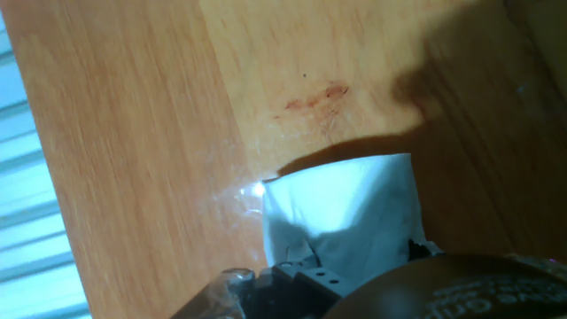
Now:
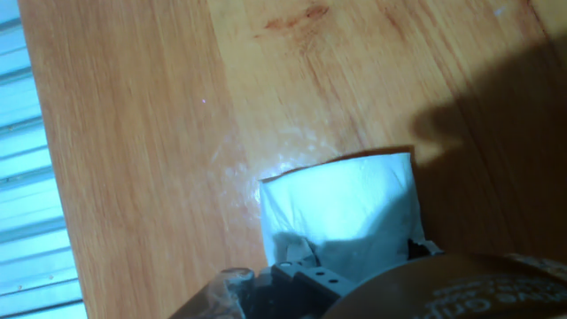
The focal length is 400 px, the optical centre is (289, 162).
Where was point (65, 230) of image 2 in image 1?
[90, 317]
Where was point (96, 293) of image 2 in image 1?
out of view
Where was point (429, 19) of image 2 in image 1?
[451, 99]
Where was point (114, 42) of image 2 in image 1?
[130, 126]
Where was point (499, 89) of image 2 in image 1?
[523, 167]
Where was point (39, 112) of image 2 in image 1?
[55, 199]
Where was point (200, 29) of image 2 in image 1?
[219, 112]
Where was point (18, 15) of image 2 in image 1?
[24, 98]
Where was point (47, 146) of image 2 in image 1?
[66, 233]
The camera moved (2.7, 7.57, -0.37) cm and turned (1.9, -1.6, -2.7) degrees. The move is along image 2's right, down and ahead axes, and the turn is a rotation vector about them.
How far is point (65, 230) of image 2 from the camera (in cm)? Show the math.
Match in image 1: (90, 317)
Lens distortion: small
With the camera's turn undone = (90, 317) rotated by (-1.9, 1.6, 2.7) degrees = (94, 321)
Disparity in y = 321 - 230 = 91 px
Pixels from centre = 321 - 162 = 159 px
Depth = (focal length · move down - pixels from centre · move ahead) / disparity = (400 · 7.57 - 159 · (-0.37)) / 91 = (3028 - (-58.83)) / 91 = 3086.83 / 91 = 33.9 cm
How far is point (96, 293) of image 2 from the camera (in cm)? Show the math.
Match in image 1: out of view, so can't triangulate
Estimated depth ≈ 33.7 cm
